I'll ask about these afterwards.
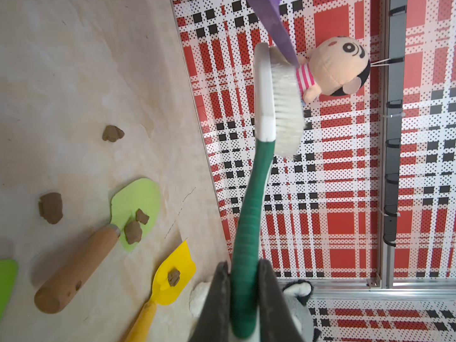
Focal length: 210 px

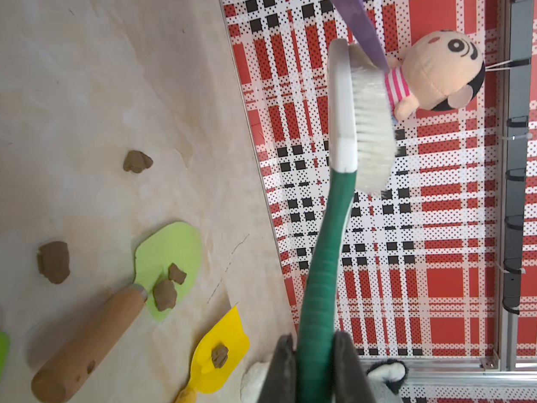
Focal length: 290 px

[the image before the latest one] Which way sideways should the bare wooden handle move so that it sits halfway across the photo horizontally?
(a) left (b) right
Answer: (b) right
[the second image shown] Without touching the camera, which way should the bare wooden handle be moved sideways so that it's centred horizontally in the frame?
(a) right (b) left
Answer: (a) right
